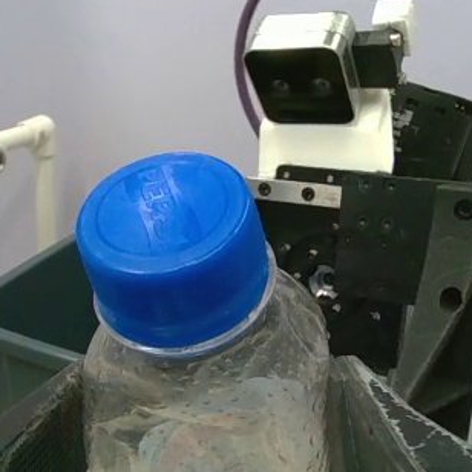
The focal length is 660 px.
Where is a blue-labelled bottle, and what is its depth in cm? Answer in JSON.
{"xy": [206, 354], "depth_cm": 11.6}
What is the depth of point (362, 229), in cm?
26.1
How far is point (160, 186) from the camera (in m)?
0.114
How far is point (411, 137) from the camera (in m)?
0.335
